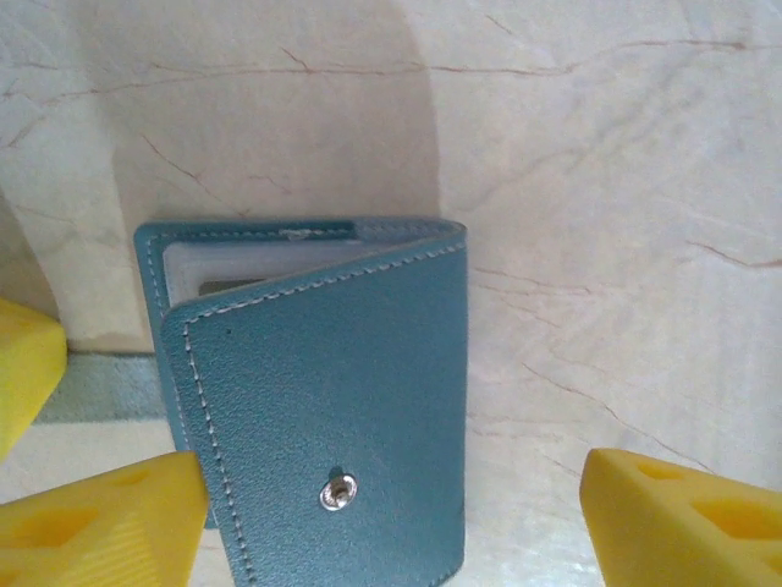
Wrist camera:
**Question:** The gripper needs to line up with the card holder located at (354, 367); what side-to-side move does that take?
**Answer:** 0.8 centimetres left or so.

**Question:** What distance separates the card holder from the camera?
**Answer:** Depth: 10.2 centimetres.

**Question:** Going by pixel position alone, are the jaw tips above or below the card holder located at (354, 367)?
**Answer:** The jaw tips appear below the card holder located at (354, 367) in the 2D image.

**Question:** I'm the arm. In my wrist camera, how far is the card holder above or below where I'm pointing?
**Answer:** Shift 1.4 centimetres up to line up.

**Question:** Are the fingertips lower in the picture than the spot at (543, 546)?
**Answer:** No.

